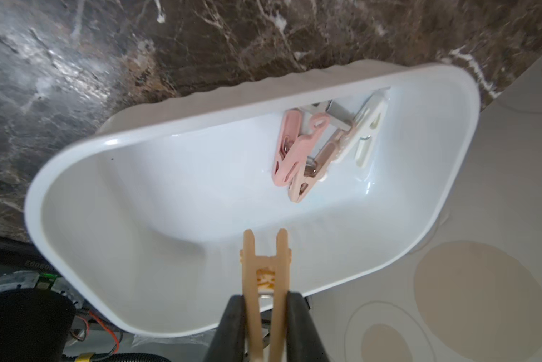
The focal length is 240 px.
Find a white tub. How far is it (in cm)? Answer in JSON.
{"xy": [143, 203], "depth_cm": 18.5}
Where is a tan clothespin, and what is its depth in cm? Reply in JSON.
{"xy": [265, 270], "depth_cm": 10.1}
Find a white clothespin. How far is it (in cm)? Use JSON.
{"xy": [363, 133], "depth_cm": 19.1}
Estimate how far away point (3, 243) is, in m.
0.176
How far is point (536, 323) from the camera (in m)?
0.207
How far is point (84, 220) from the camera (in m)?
0.135
